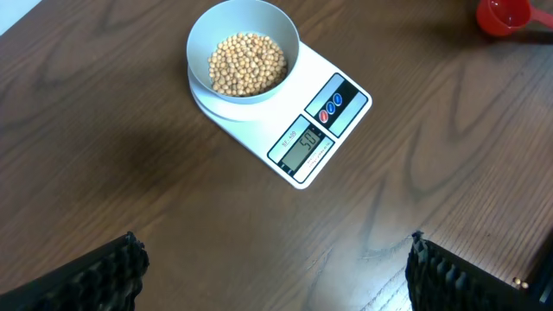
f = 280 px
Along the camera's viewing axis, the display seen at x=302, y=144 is 13.4 inches out.
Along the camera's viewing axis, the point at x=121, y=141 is 14.2 inches out.
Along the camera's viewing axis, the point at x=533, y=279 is 12.8 inches out.
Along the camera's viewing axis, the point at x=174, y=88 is 14.8 inches out.
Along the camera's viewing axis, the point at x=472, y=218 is 13.4 inches out.
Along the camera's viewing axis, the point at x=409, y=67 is 15.2 inches out.
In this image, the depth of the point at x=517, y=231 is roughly 13.3 inches.
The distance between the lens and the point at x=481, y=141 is 14.3 inches.
